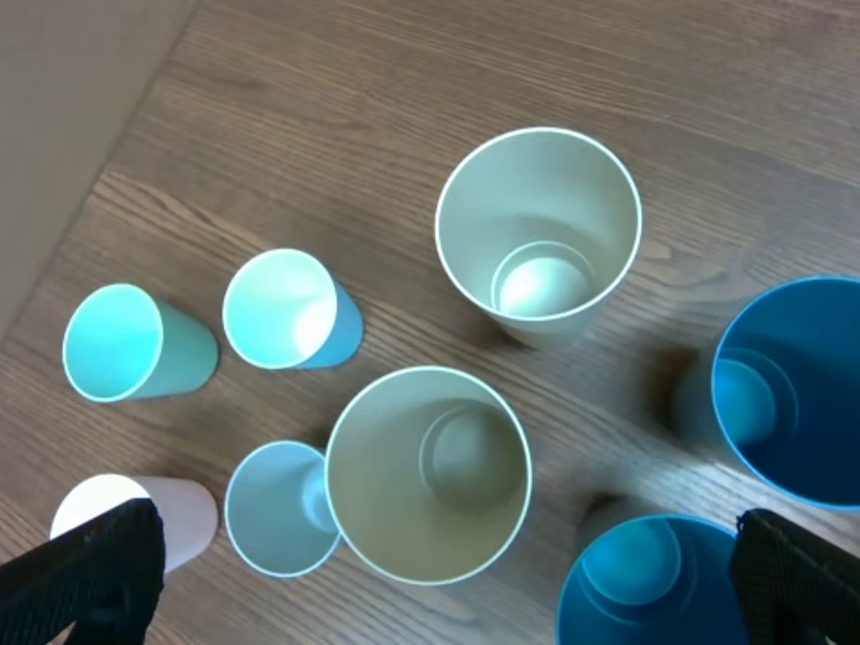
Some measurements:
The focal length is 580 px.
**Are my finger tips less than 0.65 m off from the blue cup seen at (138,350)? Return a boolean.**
True

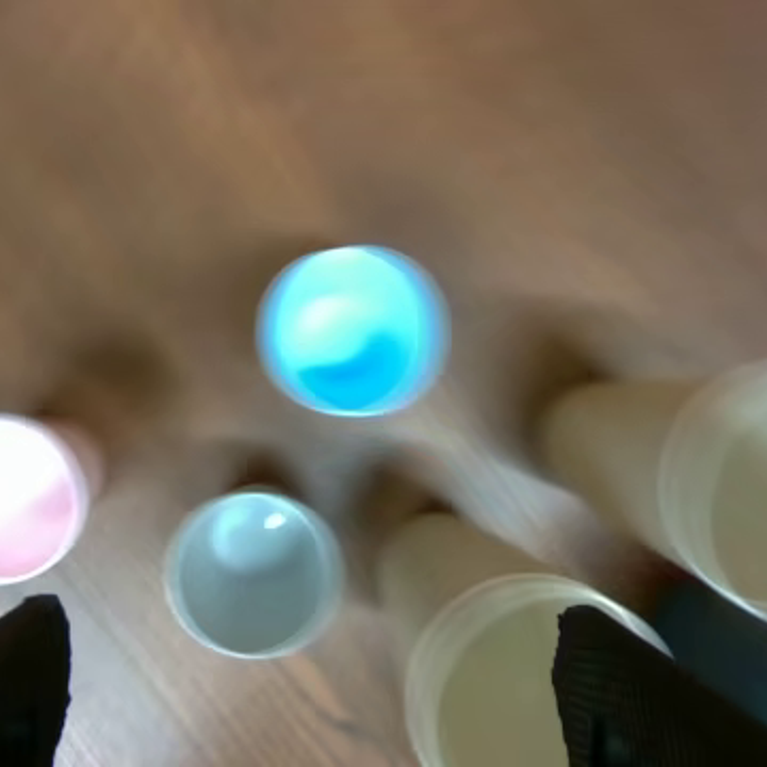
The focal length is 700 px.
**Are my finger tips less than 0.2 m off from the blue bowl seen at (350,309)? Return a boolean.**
False

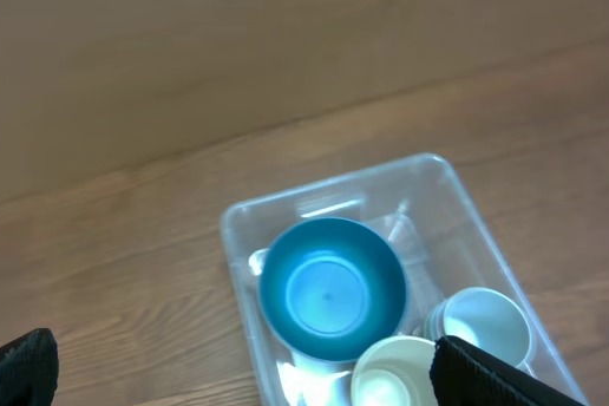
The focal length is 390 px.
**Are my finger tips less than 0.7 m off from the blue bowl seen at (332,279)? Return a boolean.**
True

